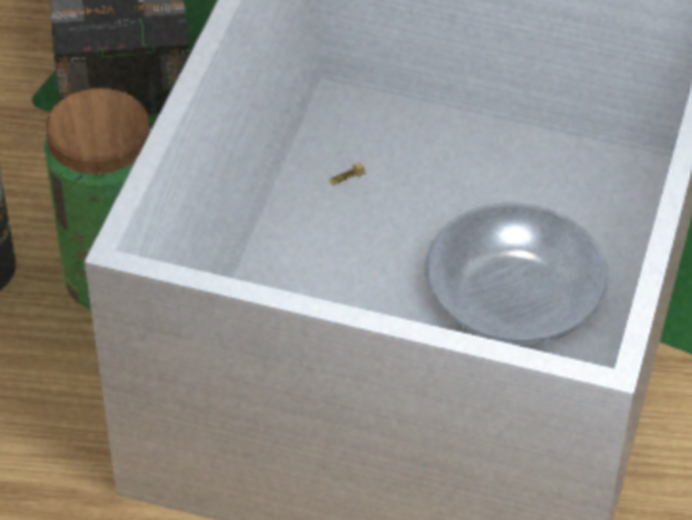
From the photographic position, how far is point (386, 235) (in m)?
1.39

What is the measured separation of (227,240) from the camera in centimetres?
132.9

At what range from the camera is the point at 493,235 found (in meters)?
1.38

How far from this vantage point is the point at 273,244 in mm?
1387

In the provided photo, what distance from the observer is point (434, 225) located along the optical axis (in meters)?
1.40

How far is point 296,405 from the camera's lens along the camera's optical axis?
3.704ft

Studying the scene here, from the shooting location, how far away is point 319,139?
145.3 centimetres

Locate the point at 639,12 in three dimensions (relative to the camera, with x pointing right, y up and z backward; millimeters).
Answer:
(198, 167, -1357)

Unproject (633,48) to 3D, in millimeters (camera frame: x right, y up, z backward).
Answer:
(197, 145, -1383)

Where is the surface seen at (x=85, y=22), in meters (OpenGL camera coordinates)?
(-0.183, 0.167, -1.436)

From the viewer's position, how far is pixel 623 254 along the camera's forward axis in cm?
138.4

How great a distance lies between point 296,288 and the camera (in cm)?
136.1
